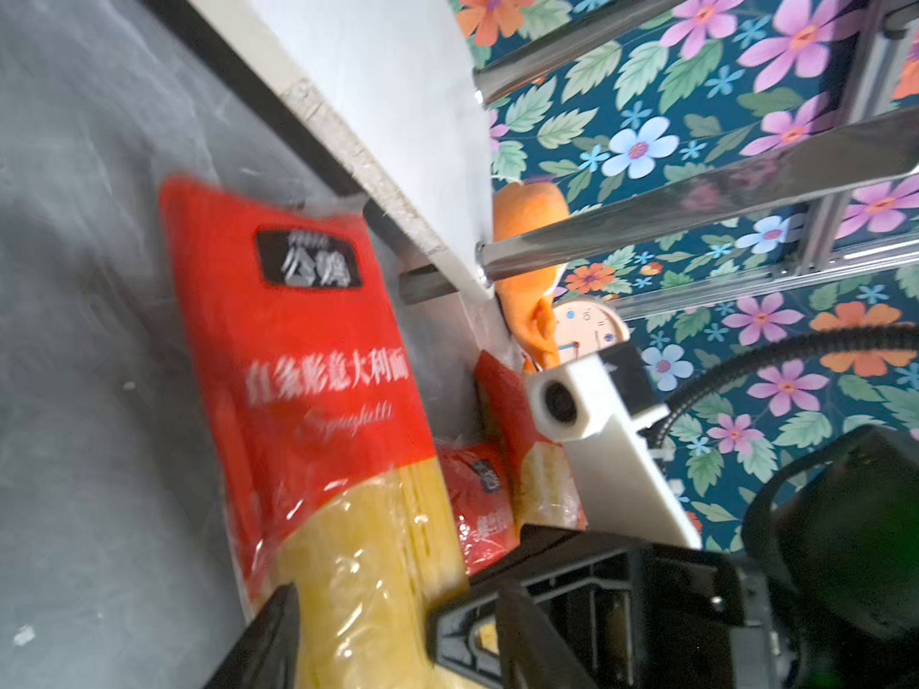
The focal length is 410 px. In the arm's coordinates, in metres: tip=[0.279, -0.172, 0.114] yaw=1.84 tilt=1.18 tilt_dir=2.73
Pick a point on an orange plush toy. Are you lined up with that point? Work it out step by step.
Orange plush toy: at (530, 205)
Spot straight below the gripper: (152, 581)
Gap right in the picture ≈ 0.266 m
Gap up in the picture ≈ 0.302 m
Picture right, in the arm's axes = (cos(yaw), sin(yaw)) = (cos(1.84), sin(1.84)) = (-0.266, 0.964)
Picture up, in the arm's axes = (-sin(yaw), cos(yaw)) = (-0.964, -0.266)
Move = gap right × picture right + gap up × picture up = 0.266 × (-0.266, 0.964) + 0.302 × (-0.964, -0.266) = (-0.362, 0.176) m
Goal = tip + move = (0.279, -0.172) + (-0.362, 0.176) = (-0.083, 0.004) m
Distance to move = √((-0.362)² + 0.176²) = 0.403 m
Lined up (within 0.02 m)? 0.403 ≥ 0.02, so no
